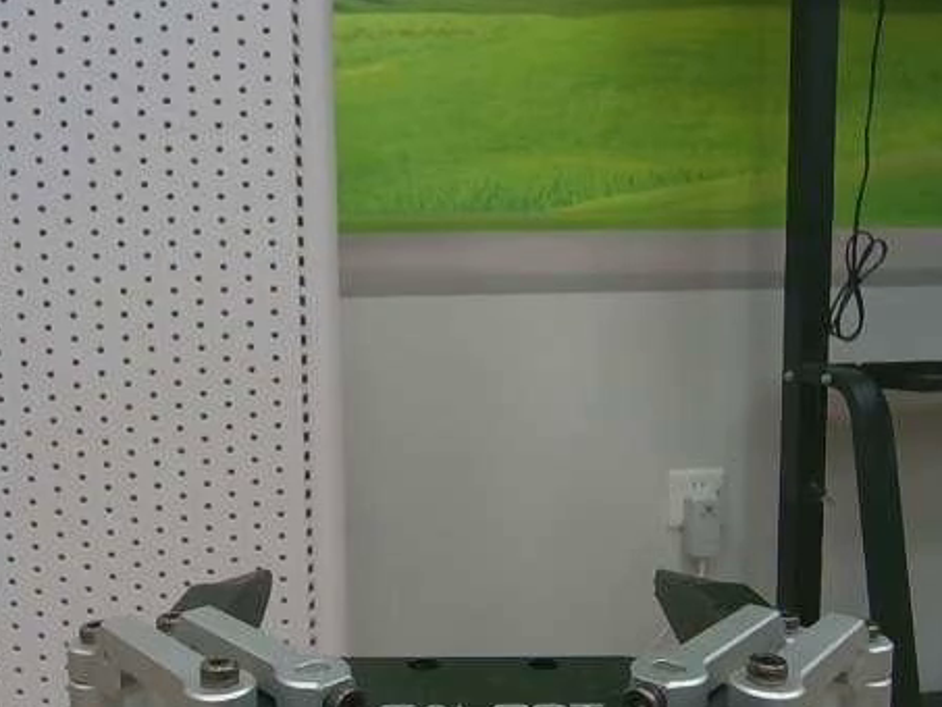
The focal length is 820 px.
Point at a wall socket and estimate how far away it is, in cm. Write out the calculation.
Pixel: (703, 485)
Opposite edges: (668, 498), (722, 498)
Span in pixels = 722 − 668 = 54 px
Physical span ≈ 7.8 cm
Distance = focal length × physical span / span in pixels = 820 × 7.8 / 54 = 118.4 cm
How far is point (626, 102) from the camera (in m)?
1.129
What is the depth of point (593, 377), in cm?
116.1
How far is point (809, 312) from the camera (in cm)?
104.0
